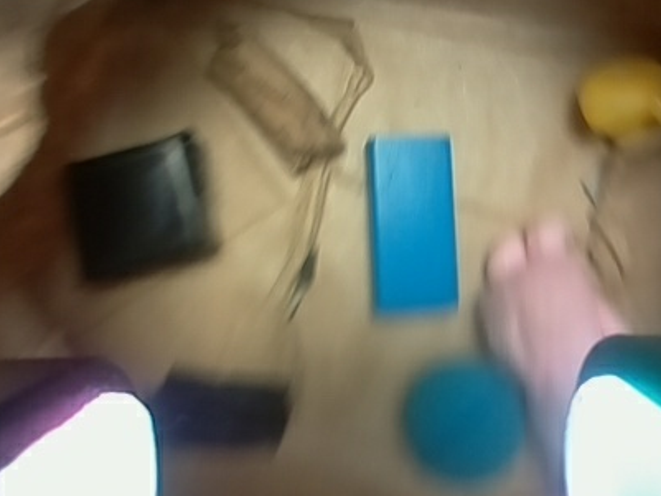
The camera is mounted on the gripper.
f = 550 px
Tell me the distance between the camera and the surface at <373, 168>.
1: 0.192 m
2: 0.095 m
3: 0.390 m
1: 0.192 m
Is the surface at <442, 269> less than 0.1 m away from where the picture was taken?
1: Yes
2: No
2: No
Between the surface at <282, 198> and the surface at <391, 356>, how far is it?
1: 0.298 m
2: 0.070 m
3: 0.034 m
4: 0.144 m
2: 0.070 m
